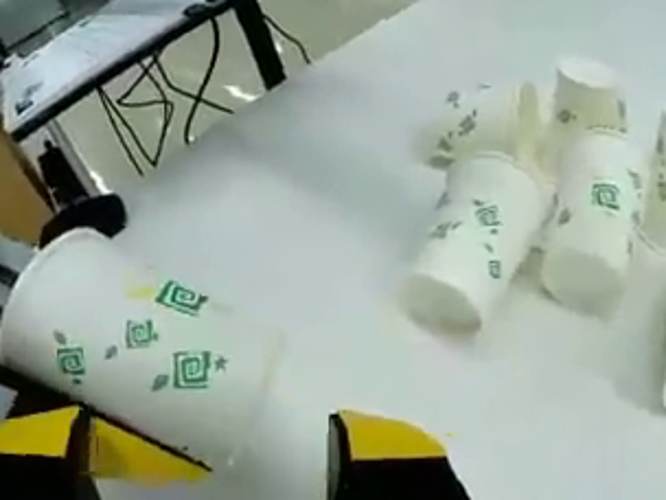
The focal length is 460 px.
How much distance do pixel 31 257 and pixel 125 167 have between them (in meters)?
1.973

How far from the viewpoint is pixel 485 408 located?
8.92 inches

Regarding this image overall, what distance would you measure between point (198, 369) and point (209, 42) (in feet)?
10.915

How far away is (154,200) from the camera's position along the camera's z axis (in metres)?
0.427

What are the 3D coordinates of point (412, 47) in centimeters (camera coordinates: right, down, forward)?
(11.3, -24.8, 53.9)

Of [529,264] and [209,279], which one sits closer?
[529,264]

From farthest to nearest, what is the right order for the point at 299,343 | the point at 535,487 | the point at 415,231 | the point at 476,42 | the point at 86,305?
the point at 476,42, the point at 415,231, the point at 299,343, the point at 535,487, the point at 86,305

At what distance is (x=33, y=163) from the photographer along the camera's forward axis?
1668mm

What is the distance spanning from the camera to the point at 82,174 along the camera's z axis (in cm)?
162.6

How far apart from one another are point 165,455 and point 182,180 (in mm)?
353

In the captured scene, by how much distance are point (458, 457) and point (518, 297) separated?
10.3 cm

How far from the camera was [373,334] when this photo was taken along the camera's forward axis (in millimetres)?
275

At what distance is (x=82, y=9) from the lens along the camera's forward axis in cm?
416.2

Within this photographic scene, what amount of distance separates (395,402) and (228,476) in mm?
97

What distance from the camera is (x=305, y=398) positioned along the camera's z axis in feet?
0.829

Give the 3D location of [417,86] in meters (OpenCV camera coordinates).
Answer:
(0.096, -0.168, 0.465)

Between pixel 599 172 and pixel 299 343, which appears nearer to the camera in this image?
pixel 599 172

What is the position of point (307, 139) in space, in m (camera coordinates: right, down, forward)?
(-0.023, -0.107, 0.440)

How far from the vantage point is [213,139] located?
48.8 centimetres

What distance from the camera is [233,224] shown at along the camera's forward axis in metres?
0.374

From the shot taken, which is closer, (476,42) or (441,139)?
(441,139)

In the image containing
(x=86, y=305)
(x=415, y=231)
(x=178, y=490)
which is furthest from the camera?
(x=415, y=231)

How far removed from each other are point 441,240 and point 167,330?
15.7 centimetres
